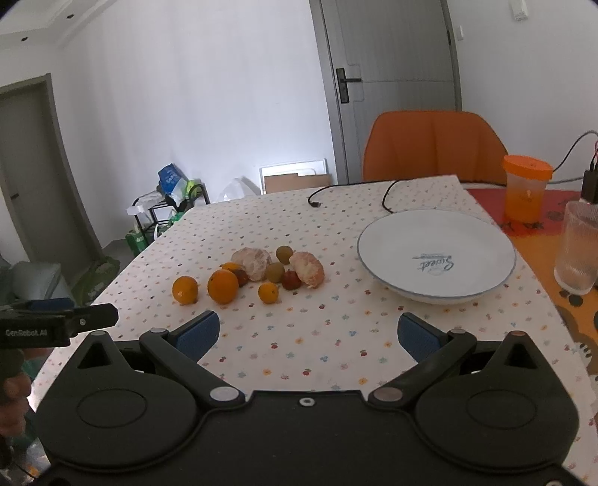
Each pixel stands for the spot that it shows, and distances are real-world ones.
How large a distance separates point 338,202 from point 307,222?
102 mm

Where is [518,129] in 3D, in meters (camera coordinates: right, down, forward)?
(0.932, -0.522, 0.884)

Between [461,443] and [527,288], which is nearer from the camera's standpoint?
[461,443]

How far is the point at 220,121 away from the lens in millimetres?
1735

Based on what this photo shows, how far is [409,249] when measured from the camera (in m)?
0.37

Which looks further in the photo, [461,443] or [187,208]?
[187,208]

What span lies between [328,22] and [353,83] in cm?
44.4

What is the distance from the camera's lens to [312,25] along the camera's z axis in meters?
1.34

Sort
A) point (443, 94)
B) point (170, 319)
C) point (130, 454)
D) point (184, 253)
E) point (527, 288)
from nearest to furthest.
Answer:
point (130, 454) < point (527, 288) < point (170, 319) < point (184, 253) < point (443, 94)

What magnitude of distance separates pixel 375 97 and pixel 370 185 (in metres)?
1.23

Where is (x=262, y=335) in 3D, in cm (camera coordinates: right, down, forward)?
(-4.9, 9.4, 28.8)

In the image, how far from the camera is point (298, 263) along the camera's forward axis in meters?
0.36

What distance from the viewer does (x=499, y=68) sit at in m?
0.86

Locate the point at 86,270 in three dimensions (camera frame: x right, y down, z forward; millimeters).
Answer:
(-2173, 230, 2111)

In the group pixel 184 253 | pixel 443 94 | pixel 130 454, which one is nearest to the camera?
pixel 130 454

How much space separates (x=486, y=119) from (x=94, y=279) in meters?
3.15

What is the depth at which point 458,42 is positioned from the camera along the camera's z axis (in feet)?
3.88

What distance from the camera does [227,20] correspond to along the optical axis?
134.5 centimetres

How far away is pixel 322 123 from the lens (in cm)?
167.4

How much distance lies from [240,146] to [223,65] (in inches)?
23.76

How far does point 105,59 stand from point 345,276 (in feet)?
8.67

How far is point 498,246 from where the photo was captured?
0.30m

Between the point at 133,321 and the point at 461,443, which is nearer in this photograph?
the point at 461,443
